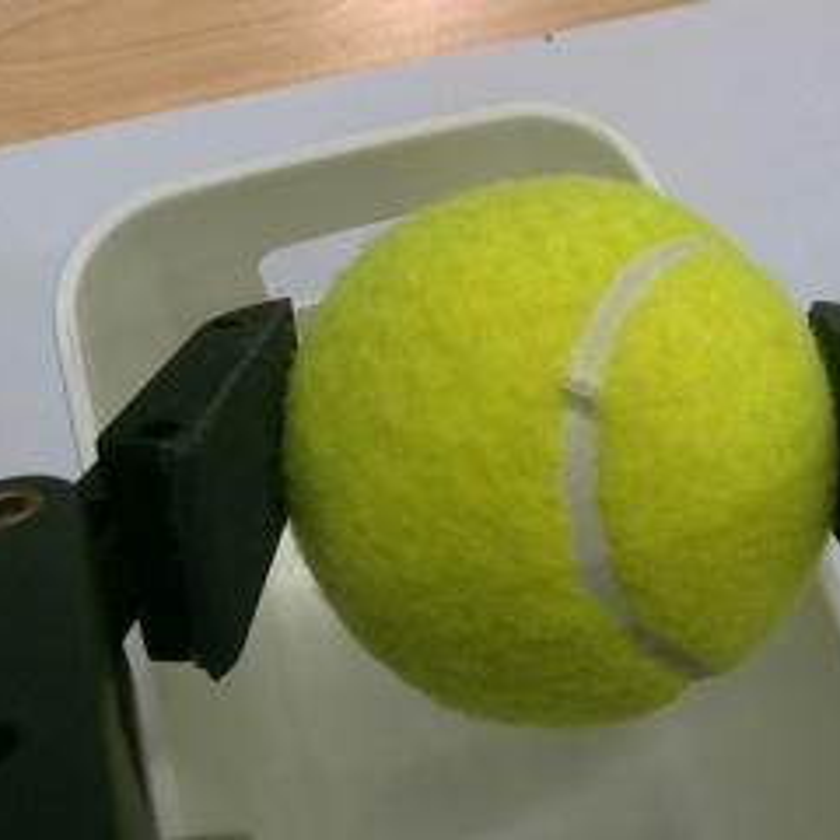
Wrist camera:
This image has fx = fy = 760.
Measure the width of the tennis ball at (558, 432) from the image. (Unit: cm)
around 6.5 centimeters

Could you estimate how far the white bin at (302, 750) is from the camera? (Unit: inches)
around 7.0 inches

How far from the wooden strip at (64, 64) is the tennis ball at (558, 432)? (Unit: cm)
around 29.1 centimeters

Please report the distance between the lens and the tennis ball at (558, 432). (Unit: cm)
around 7.6 centimeters

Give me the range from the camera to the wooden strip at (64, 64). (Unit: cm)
around 27.6 centimeters

